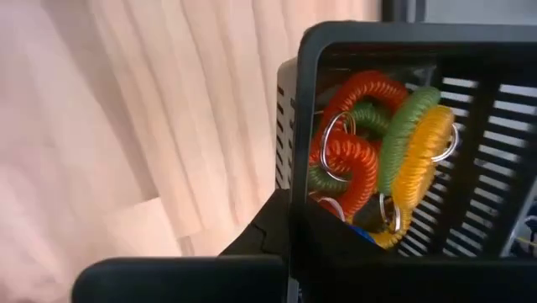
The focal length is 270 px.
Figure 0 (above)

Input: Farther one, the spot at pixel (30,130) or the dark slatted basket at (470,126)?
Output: the spot at pixel (30,130)
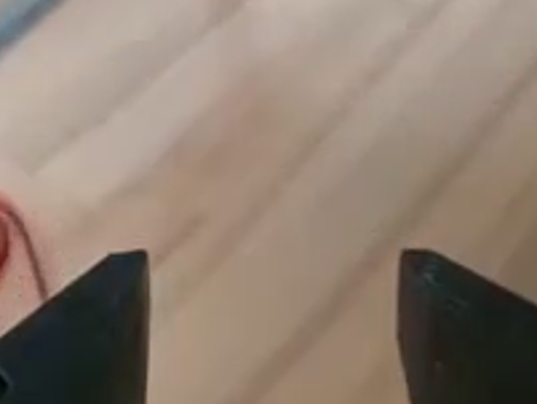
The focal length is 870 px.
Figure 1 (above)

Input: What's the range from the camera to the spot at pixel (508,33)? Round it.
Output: about 27 centimeters
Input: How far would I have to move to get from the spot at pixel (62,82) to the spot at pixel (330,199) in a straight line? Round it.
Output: about 10 centimeters
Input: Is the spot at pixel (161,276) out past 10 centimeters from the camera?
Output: yes
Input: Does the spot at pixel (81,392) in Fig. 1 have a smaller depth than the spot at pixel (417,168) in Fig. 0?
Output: yes
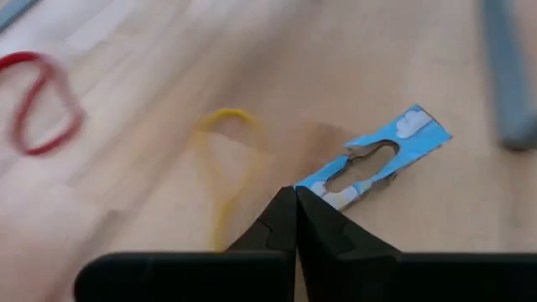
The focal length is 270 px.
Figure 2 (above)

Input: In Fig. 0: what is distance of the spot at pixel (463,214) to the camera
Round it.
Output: about 17 centimeters
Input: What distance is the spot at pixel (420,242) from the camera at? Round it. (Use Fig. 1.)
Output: about 21 centimeters
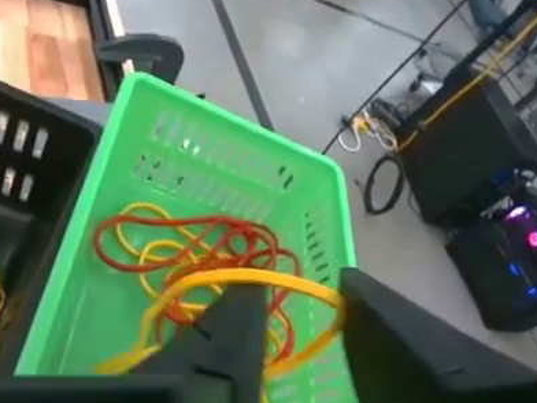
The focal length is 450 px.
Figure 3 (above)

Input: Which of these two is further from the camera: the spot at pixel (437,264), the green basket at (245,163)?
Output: the spot at pixel (437,264)
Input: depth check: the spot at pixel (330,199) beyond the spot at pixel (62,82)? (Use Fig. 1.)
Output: no
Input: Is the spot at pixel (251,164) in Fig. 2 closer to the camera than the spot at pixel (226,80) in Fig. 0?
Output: yes
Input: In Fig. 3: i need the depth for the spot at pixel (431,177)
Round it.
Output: about 214 centimeters
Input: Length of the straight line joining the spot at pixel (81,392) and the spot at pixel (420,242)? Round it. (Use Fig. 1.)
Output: about 15 centimeters
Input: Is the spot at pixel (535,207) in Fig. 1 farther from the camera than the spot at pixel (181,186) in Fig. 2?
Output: yes
